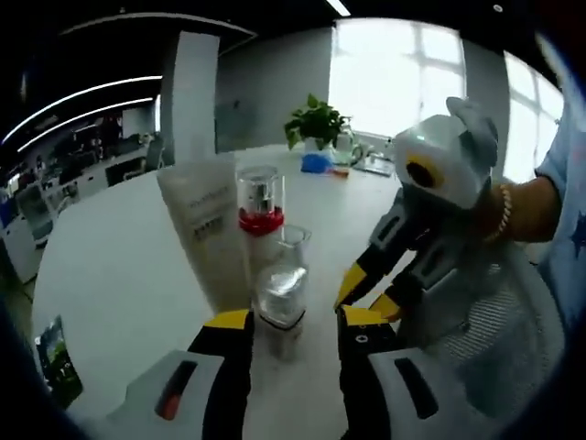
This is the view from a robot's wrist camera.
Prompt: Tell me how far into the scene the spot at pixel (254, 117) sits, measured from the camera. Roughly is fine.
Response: About 285 cm.

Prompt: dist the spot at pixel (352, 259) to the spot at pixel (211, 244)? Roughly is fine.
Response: It's about 25 cm.

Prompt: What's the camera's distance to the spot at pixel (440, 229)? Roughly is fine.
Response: About 12 cm from the camera.

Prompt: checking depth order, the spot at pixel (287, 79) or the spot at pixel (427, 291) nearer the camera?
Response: Should be the spot at pixel (427, 291).

